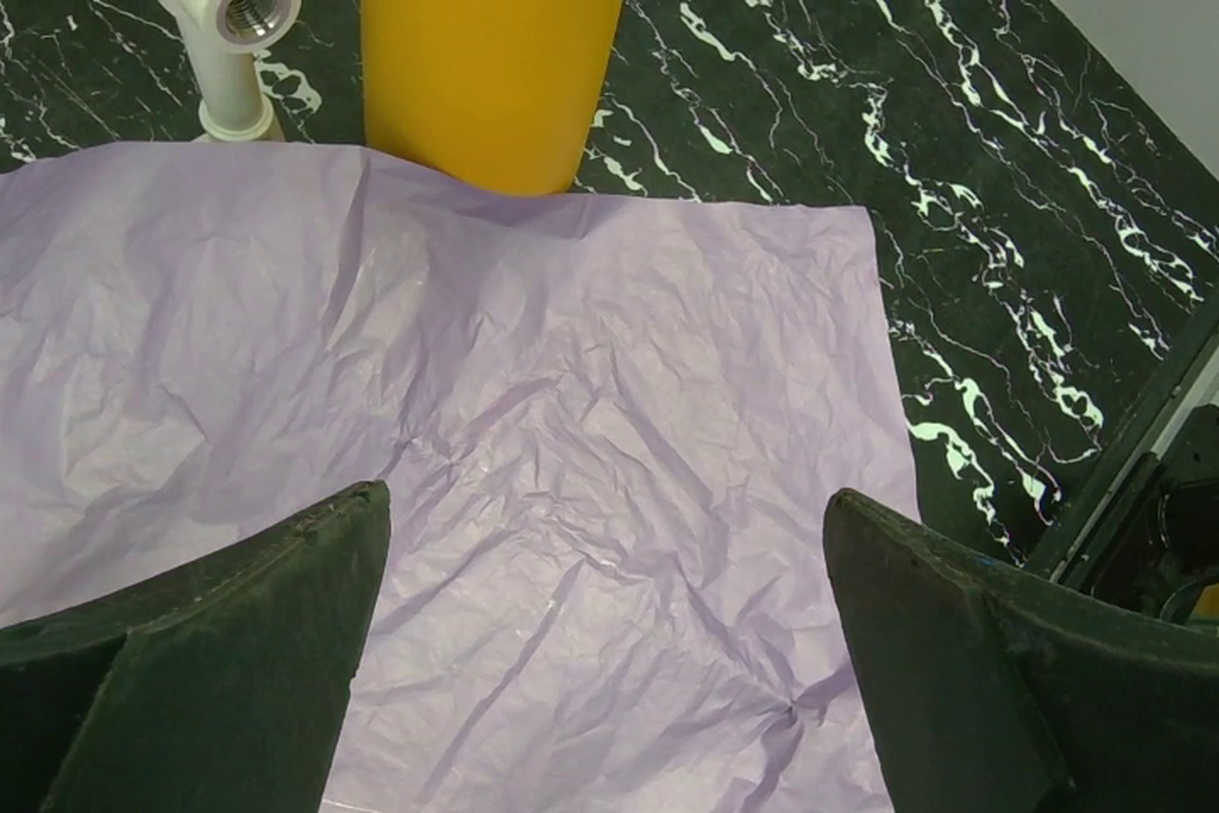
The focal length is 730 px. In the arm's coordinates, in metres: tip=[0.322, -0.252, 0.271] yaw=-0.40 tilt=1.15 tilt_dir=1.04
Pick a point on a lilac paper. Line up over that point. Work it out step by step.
Lilac paper: at (231, 329)
Spot straight below the gripper: (481, 564)
Error right in the picture: about -0.122 m
Error up in the picture: about 0.101 m
Picture right, in the arm's axes = (cos(yaw), sin(yaw)) = (cos(-0.40), sin(-0.40)) = (0.921, -0.389)
Picture up, in the arm's axes = (-sin(yaw), cos(yaw)) = (0.389, 0.921)
Move = error right * picture right + error up * picture up = -0.122 * (0.921, -0.389) + 0.101 * (0.389, 0.921) = (-0.073, 0.140) m
Goal = tip + move = (0.322, -0.252) + (-0.073, 0.140) = (0.249, -0.112) m
Distance to move = sqrt((-0.073)^2 + 0.140^2) = 0.158 m
Lined up to begin with (within 0.02 m)? 0.158 >= 0.02, so no
